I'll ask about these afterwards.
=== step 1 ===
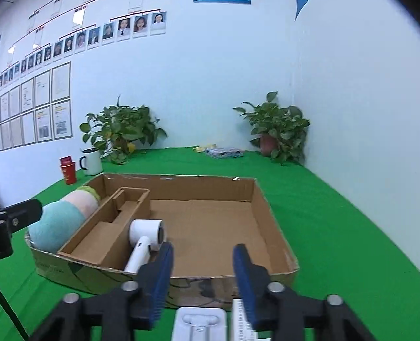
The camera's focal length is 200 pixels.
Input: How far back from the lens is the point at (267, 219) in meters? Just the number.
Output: 0.359
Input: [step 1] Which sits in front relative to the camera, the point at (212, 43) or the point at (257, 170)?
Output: point at (257, 170)
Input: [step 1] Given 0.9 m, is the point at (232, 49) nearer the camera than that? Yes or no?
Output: no
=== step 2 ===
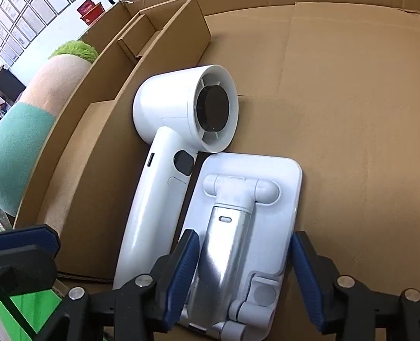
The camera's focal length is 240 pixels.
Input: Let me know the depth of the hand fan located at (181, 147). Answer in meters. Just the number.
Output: 0.133
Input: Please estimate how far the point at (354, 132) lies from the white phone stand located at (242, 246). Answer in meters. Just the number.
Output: 0.099
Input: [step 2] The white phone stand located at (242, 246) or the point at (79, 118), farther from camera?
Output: point at (79, 118)
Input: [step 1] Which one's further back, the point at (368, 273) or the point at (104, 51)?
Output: point at (104, 51)
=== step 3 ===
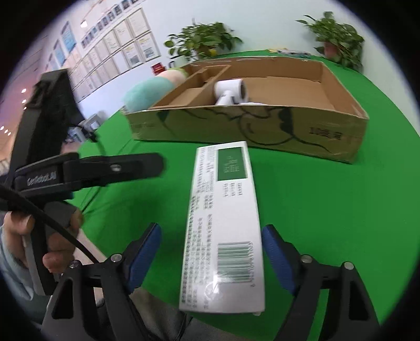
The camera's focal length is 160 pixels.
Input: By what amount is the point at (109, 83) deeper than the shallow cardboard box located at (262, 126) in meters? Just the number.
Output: 1.393
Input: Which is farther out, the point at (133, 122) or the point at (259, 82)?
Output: point at (259, 82)
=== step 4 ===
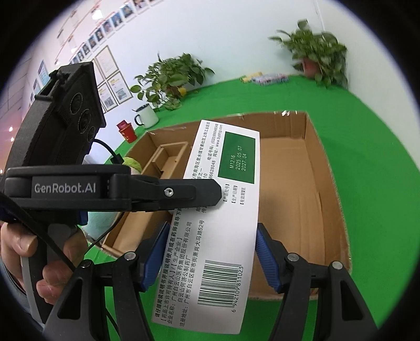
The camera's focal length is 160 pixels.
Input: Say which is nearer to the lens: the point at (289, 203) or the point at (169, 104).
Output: point at (289, 203)
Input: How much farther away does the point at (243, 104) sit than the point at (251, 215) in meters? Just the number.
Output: 0.461
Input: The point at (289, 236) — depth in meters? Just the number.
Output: 0.196
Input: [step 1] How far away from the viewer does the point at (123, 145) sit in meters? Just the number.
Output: 1.054
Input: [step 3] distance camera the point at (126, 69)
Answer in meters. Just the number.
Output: 1.354
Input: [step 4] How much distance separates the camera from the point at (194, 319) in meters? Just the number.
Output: 0.073
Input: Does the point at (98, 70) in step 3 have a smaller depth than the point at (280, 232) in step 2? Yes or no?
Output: no
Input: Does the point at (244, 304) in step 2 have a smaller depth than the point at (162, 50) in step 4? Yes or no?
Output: yes
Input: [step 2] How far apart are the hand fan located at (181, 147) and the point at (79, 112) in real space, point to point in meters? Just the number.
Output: 0.118
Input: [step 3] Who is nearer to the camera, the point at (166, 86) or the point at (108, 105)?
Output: point at (166, 86)
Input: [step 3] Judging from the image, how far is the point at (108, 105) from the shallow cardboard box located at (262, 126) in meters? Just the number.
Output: 2.656
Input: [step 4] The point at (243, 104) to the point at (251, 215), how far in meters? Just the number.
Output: 0.571
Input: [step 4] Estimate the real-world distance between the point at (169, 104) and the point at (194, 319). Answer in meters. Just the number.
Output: 0.987
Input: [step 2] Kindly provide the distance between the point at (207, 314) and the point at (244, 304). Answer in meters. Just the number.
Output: 0.019
